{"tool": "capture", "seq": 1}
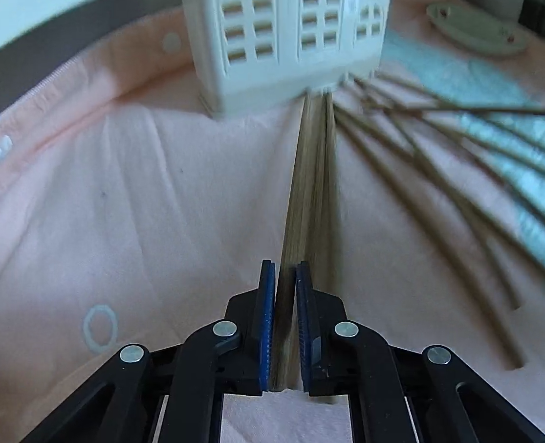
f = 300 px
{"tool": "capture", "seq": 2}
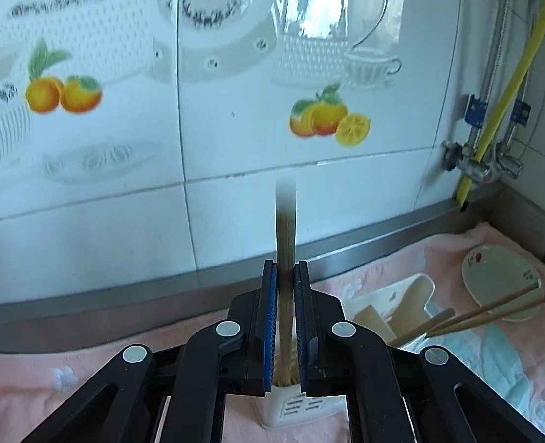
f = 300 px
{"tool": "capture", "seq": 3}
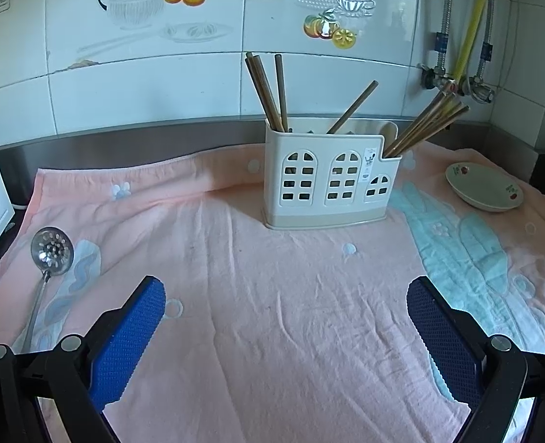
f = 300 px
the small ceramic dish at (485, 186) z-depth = 52.9 cm
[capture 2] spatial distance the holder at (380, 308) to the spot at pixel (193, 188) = 22.1 cm
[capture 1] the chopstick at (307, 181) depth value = 18.9 cm
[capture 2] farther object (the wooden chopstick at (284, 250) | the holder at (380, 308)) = the holder
